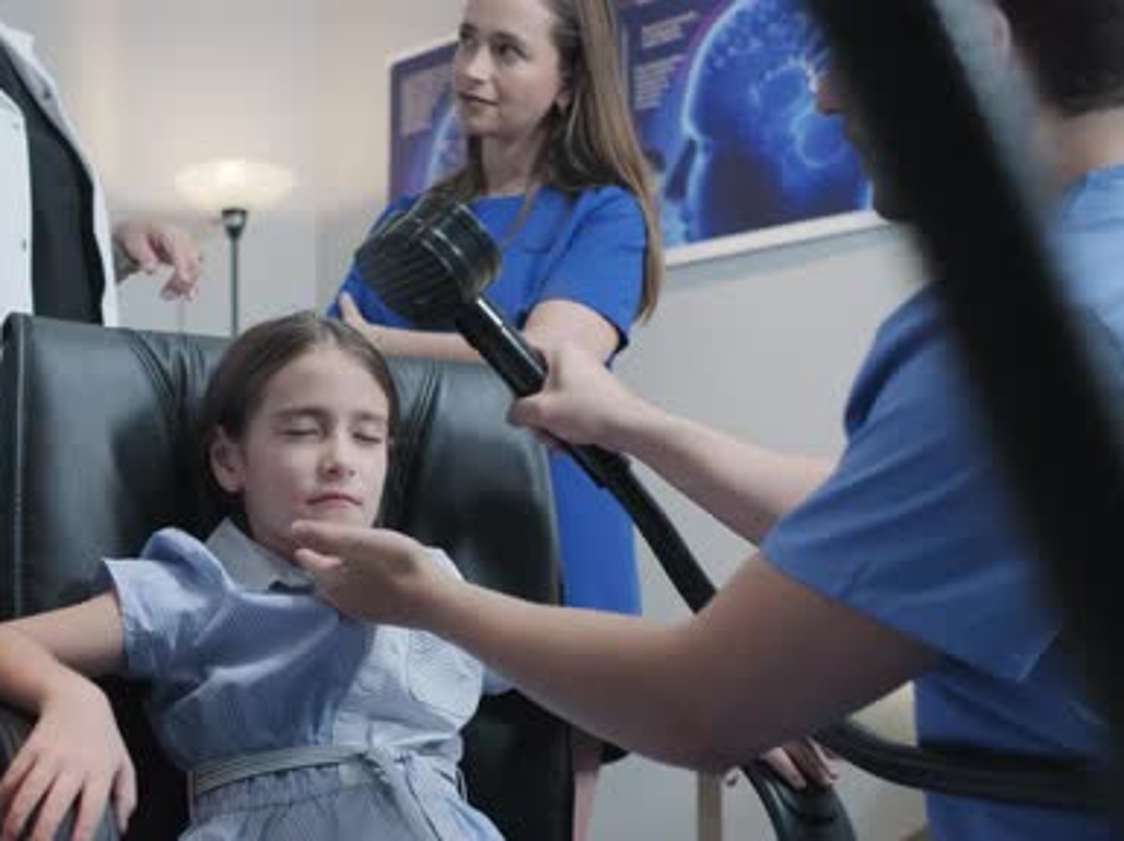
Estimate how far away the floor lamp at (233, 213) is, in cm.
299.0
